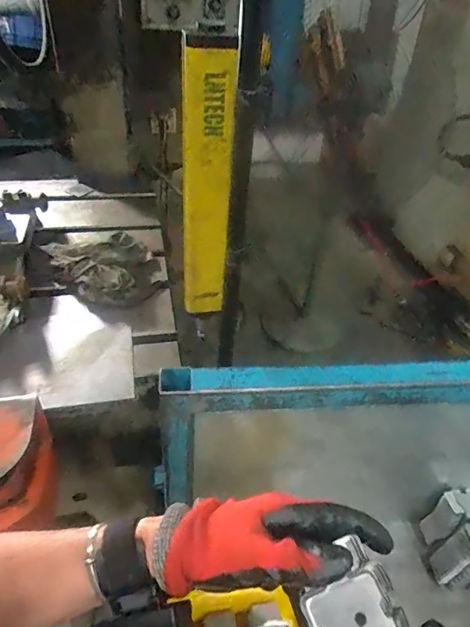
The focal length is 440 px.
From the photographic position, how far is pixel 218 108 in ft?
1.52

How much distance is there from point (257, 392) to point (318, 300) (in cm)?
193.4

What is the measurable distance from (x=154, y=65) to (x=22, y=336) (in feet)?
2.46

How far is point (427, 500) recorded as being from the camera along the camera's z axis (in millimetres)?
749

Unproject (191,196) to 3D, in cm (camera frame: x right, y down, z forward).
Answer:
(-5.4, -14.4, 53.6)

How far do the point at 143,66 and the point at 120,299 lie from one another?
2.009 ft

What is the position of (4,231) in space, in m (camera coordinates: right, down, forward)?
(-0.412, -0.146, 0.788)

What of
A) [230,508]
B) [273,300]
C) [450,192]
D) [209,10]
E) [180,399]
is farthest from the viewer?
[273,300]

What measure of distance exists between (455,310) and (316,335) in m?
0.70

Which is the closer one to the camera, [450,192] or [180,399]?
[180,399]

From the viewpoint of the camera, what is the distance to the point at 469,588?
724mm

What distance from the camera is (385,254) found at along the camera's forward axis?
2.36 metres

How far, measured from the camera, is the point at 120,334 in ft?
2.47

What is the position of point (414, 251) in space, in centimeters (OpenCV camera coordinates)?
(95.8, -33.1, 231.7)

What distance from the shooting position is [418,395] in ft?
1.82

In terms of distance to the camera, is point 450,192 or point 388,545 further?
point 450,192

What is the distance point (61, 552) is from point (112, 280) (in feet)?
1.80

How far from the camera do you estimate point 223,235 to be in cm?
58.0

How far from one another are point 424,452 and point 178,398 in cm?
38.4

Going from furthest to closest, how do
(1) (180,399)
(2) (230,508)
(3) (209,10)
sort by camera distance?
1. (3) (209,10)
2. (1) (180,399)
3. (2) (230,508)

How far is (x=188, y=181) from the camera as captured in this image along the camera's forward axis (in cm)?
52.3

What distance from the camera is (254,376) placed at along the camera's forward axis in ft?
1.76

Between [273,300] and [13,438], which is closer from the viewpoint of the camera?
[13,438]
